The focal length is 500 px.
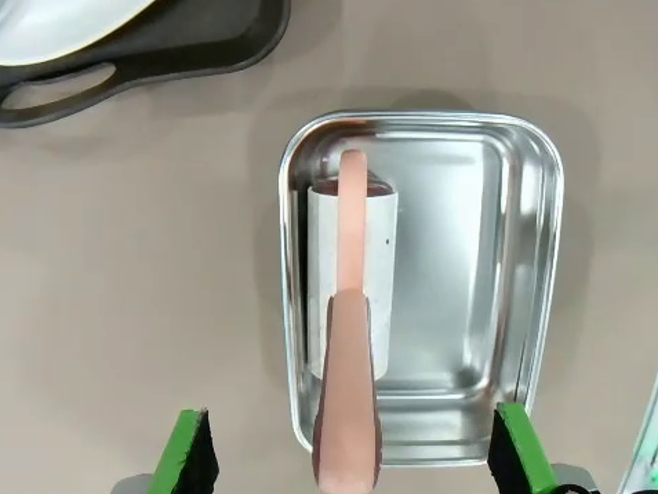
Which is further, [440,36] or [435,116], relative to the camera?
[440,36]

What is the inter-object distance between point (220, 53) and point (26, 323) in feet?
0.761

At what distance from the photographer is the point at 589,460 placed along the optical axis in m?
0.312

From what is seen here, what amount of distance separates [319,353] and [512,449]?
0.145 metres

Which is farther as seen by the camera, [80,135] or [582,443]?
[582,443]

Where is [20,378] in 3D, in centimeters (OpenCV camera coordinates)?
(-24.0, 9.7, 32.6)

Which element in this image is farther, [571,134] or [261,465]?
[261,465]

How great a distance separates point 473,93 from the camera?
0.823 ft

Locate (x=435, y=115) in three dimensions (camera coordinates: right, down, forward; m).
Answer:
(0.045, -0.056, 0.205)

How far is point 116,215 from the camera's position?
284mm

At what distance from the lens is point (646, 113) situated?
0.800 ft

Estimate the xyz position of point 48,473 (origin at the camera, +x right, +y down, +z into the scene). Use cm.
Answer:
(-24.4, 19.1, 35.3)

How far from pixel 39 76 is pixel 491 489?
416 millimetres

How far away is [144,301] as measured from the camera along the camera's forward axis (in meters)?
0.299

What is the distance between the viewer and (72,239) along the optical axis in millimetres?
291

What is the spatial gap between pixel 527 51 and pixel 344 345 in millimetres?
187

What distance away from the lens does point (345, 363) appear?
0.523 ft

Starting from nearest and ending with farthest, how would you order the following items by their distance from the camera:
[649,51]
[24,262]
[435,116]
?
[435,116]
[649,51]
[24,262]

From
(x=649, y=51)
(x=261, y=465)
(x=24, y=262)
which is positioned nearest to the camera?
(x=649, y=51)

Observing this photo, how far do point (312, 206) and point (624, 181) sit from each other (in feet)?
0.600

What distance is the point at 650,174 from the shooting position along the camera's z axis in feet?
0.831

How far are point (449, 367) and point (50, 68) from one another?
0.308 metres

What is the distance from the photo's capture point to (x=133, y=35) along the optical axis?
0.253m
